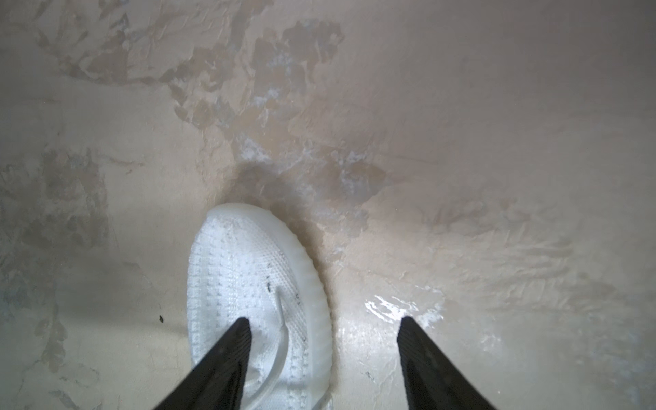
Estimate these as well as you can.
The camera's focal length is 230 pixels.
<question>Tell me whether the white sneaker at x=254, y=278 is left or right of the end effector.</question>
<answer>left</answer>
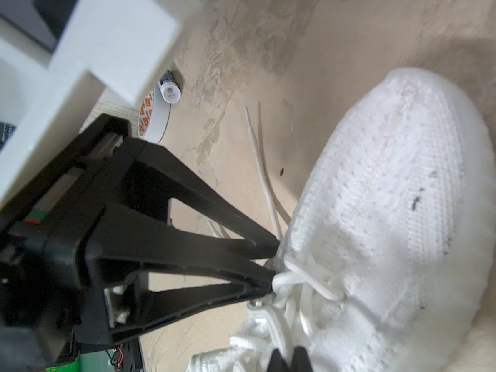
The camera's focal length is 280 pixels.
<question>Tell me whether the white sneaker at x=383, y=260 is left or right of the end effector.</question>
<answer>right</answer>
